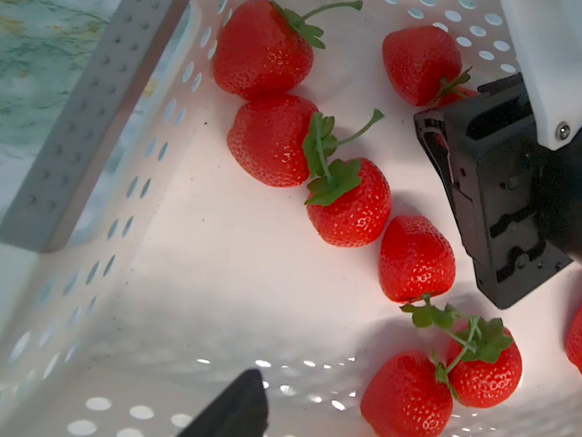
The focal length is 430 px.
what is distance between the spot at (246, 408) and the spot at (572, 109)
Report lengths in centimeters. Tell me briefly. -> It comes to 11.8cm.
Work out how far the spot at (218, 63) is from the camera's viewpoint. Report lengths in centimeters. Tell me briefly. -> Somewhere near 20.1cm.
How far does the spot at (118, 56) lie from the point of view of this shot, in centimeters? Tell me briefly. -> It's roughly 13.9cm from the lens.
Check whether the distance from the camera to the spot at (323, 11) exceeds 45cm. -> No
What's the distance to the spot at (331, 107) from the camera position, in centimeters? Tell me briefly. -> 22.7cm or so.
